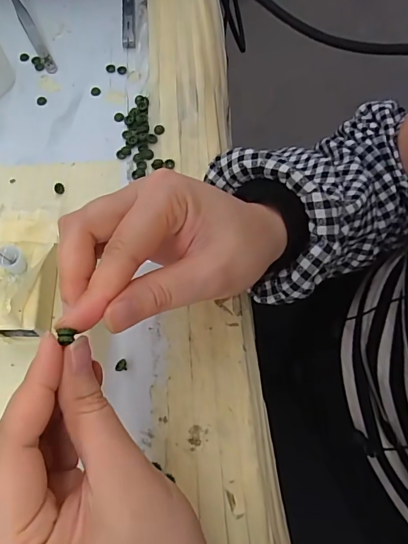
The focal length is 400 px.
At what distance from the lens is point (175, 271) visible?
0.186 metres

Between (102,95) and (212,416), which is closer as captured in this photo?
(212,416)

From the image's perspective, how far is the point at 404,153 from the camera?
1.094 feet

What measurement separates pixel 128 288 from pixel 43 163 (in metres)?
0.180

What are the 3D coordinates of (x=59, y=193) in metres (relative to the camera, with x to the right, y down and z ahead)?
(-0.111, -0.060, 0.287)

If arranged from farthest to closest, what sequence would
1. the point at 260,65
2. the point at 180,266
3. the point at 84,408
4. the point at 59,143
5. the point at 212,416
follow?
the point at 260,65
the point at 59,143
the point at 212,416
the point at 180,266
the point at 84,408

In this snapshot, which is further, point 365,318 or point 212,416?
point 365,318

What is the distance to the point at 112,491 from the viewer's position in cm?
14.2

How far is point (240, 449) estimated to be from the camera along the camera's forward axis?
238 mm

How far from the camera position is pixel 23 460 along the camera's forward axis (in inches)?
5.20

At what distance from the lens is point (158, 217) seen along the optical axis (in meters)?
0.179

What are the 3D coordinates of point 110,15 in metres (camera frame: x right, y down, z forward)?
(-0.090, -0.242, 0.359)

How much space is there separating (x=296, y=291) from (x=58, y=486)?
168 millimetres

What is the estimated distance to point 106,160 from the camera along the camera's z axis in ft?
0.993

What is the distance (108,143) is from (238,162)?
11.3 centimetres

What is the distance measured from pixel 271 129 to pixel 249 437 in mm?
1243

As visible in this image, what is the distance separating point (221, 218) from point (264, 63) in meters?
1.116

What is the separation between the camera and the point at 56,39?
34.5 cm

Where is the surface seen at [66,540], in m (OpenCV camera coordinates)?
(-0.047, 0.089, 0.132)

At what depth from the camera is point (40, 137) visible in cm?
30.6

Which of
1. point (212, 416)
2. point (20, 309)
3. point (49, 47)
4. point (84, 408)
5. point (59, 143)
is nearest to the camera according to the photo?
point (84, 408)

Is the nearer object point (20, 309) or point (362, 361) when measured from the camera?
point (20, 309)

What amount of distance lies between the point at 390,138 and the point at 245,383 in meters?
0.228
